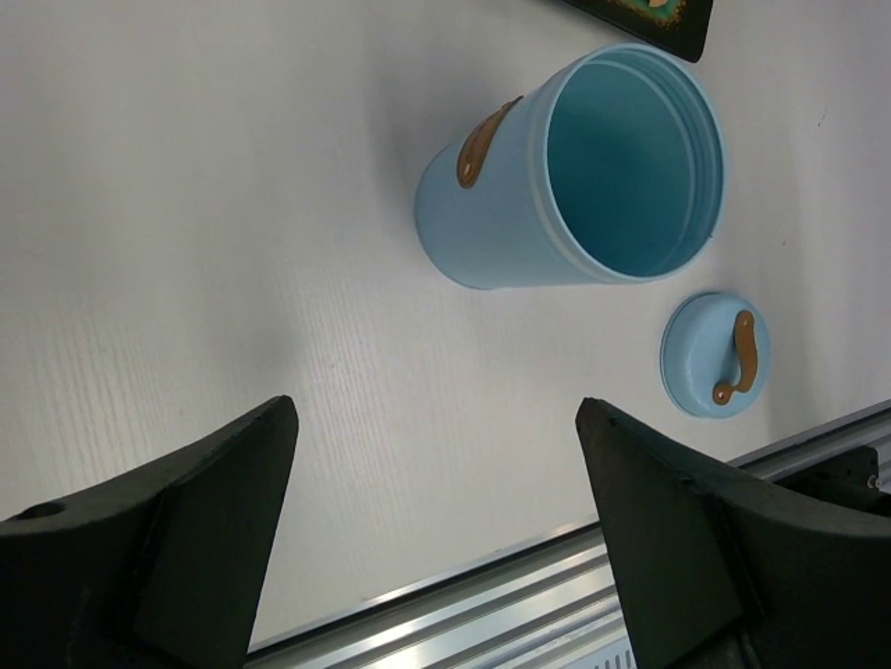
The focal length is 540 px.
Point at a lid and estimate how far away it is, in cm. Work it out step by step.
Location: (716, 342)
Edges: (716, 293), (716, 417)
Size in pixels = 417 − 293 = 124 px
Actual size ≈ 10.4 cm
Distance = focal length × actual size ÷ size in pixels = 540 × 10.4 ÷ 124 = 45.3 cm
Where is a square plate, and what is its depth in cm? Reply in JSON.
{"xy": [675, 27], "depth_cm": 41.5}
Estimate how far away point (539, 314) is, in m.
0.404
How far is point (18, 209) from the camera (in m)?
0.277
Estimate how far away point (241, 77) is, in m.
0.314
